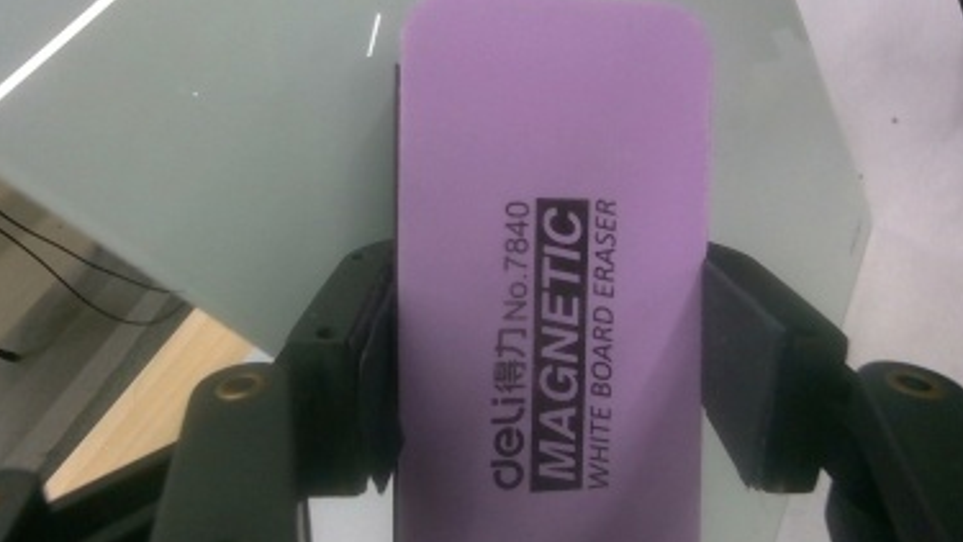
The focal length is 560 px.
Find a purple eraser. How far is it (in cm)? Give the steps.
Position in the image: (558, 86)
Edges: (398, 271), (696, 279)
Apparent size = √((696 - 398)² + (279 - 271)²) = 298 px
Physical size ≈ 4.4 cm
Distance from the camera = focal length · physical size / apparent size = 560 · 4.4 / 298 = 8.3 cm
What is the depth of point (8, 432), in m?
1.336
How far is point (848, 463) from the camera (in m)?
0.065
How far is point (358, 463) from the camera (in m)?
0.068
